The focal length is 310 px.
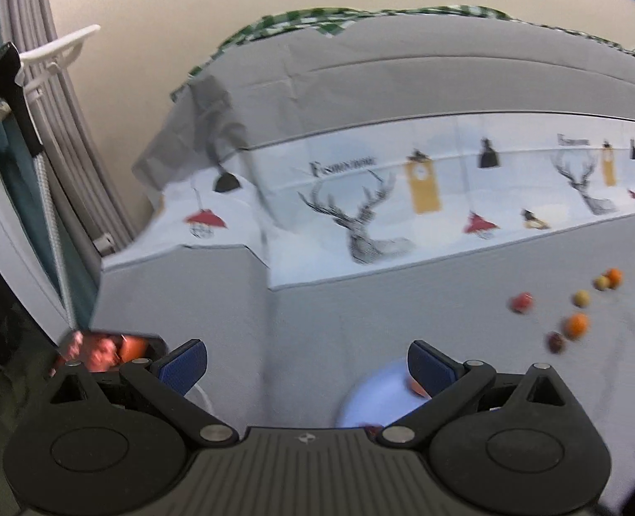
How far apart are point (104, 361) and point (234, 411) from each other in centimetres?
13.6

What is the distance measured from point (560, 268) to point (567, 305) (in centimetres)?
8.9

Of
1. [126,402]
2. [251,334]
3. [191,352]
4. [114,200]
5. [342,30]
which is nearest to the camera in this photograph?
[126,402]

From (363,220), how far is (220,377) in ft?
1.379

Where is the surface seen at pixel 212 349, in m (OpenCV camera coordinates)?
(-0.106, 0.092, 0.290)

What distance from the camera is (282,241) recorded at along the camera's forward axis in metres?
0.602

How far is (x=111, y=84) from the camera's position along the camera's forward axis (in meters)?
0.619

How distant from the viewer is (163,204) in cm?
50.4

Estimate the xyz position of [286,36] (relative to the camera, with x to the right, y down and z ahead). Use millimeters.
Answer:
(-57, -433, 492)

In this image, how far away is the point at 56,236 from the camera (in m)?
0.459

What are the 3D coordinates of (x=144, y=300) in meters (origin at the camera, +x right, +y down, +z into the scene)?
(-0.203, 0.048, 0.322)

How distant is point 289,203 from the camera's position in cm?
59.7

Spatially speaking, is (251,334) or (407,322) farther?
(407,322)

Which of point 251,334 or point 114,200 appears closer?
point 251,334

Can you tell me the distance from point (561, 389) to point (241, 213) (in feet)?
1.645

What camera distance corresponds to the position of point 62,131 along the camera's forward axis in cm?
55.4

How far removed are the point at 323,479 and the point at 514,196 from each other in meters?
0.705

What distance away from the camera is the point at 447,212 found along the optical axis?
58.5 cm

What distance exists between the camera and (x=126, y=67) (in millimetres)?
600

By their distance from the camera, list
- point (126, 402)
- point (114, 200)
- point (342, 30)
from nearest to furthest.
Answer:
point (126, 402)
point (342, 30)
point (114, 200)

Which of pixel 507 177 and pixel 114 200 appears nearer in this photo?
pixel 507 177

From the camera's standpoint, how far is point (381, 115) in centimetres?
54.3

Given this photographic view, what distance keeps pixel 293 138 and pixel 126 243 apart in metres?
0.621
